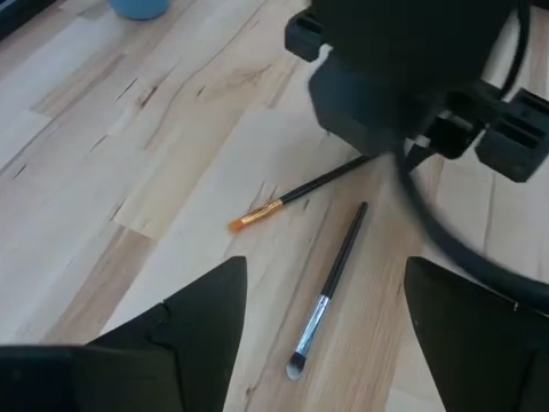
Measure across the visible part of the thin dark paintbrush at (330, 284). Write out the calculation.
Real size ~ 13.4 cm
Edge pixels: (290, 378), (365, 203)
Size in the image = sqrt((365 - 290)**2 + (378 - 203)**2) = 190 px
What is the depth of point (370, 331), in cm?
24.1
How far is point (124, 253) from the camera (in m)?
0.246
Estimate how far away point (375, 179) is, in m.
0.302
